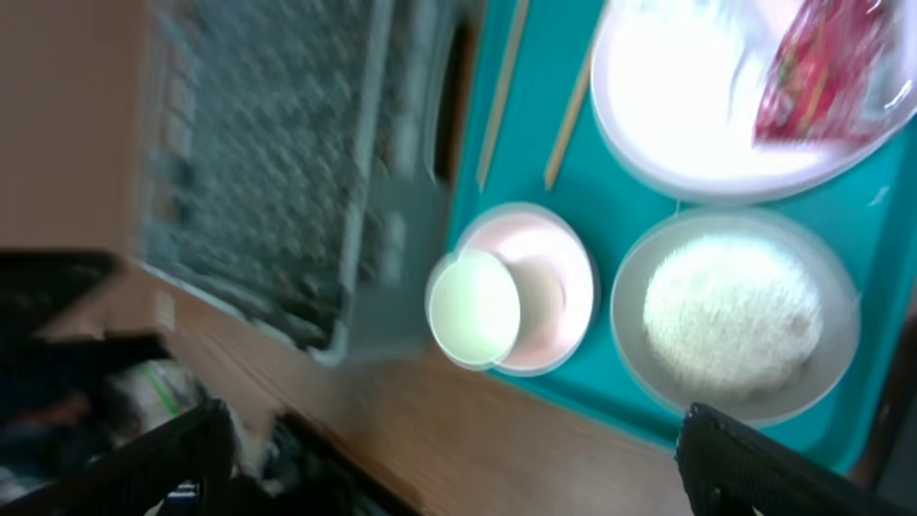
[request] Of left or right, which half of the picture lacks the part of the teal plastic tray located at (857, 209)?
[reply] left
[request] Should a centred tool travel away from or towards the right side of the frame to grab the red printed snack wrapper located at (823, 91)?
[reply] towards
